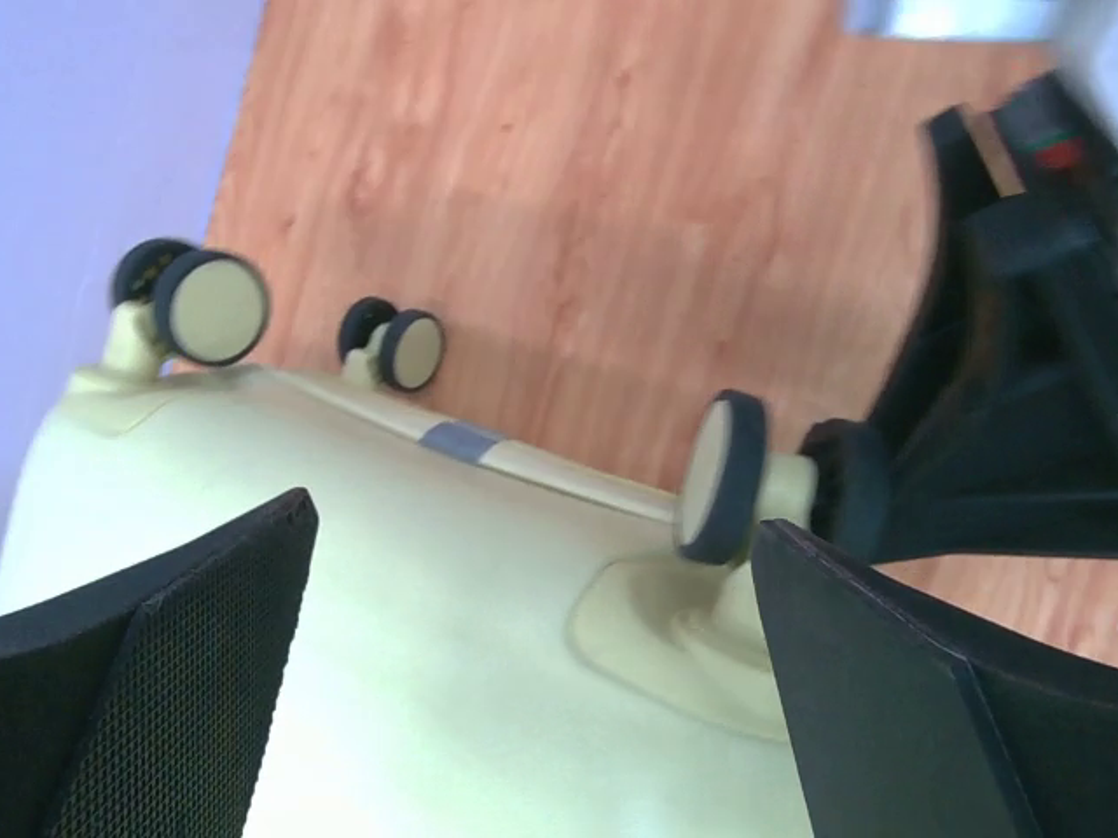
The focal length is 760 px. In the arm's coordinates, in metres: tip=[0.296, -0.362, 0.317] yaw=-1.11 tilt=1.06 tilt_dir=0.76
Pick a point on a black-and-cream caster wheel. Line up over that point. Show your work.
Black-and-cream caster wheel: pixel (149, 257)
Spot straight below the gripper: (675, 520)
Gap right in the picture ~ -0.244 m
Gap up in the picture ~ 0.114 m
Picture right, in the arm's axes = (cos(yaw), sin(yaw)) = (cos(-1.11), sin(-1.11)) = (0.445, -0.896)
Picture up, in the arm's axes = (-sin(yaw), cos(yaw)) = (0.896, 0.445)
Move = gap right * picture right + gap up * picture up = -0.244 * (0.445, -0.896) + 0.114 * (0.896, 0.445) = (-0.006, 0.269) m
New position = tip + move = (0.296, -0.362) + (-0.006, 0.269) = (0.290, -0.093) m
Distance to move = sqrt((-0.006)**2 + 0.269**2) = 0.269 m
Lined up before the move (within 0.02 m)? 0.269 >= 0.02, so no
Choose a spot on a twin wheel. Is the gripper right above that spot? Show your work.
Twin wheel: pixel (200, 287)
Spot straight below the gripper: (675, 520)
Gap right in the picture ~ -0.222 m
Gap up in the picture ~ 0.100 m
Picture right, in the arm's axes = (cos(yaw), sin(yaw)) = (cos(-1.11), sin(-1.11)) = (0.445, -0.896)
Picture up, in the arm's axes = (-sin(yaw), cos(yaw)) = (0.896, 0.445)
Move = gap right * picture right + gap up * picture up = -0.222 * (0.445, -0.896) + 0.100 * (0.896, 0.445) = (-0.009, 0.243) m
New position = tip + move = (0.296, -0.362) + (-0.009, 0.243) = (0.287, -0.119) m
Distance to move = sqrt((-0.009)**2 + 0.243**2) = 0.243 m
Lined up (within 0.02 m)? 0.243 >= 0.02, so no
